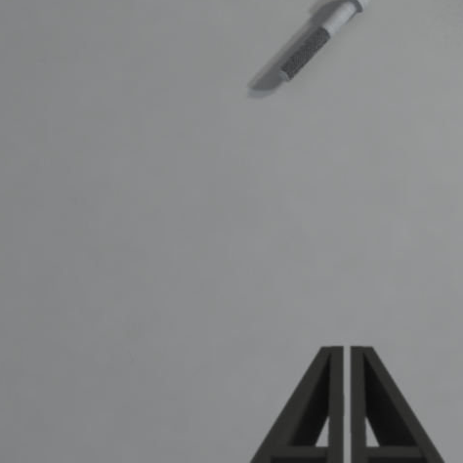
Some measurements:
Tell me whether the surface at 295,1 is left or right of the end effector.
left
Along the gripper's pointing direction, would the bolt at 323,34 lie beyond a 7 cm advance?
yes
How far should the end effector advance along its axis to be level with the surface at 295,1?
around 18.7 cm
